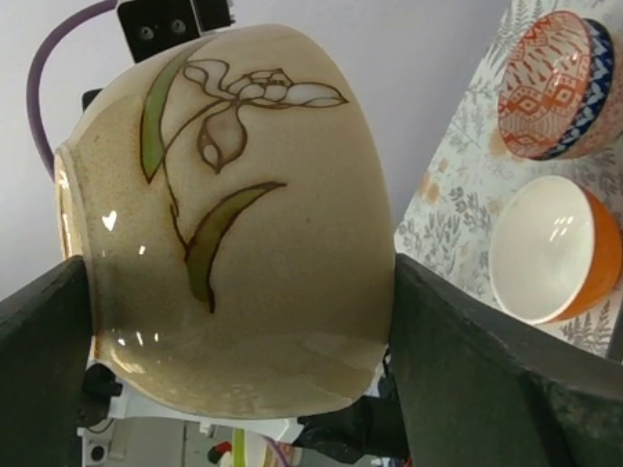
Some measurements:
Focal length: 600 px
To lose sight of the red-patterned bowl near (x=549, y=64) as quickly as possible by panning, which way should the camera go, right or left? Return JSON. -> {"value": "left"}
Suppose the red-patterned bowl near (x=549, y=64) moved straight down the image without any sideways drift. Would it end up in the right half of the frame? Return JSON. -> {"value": "yes"}
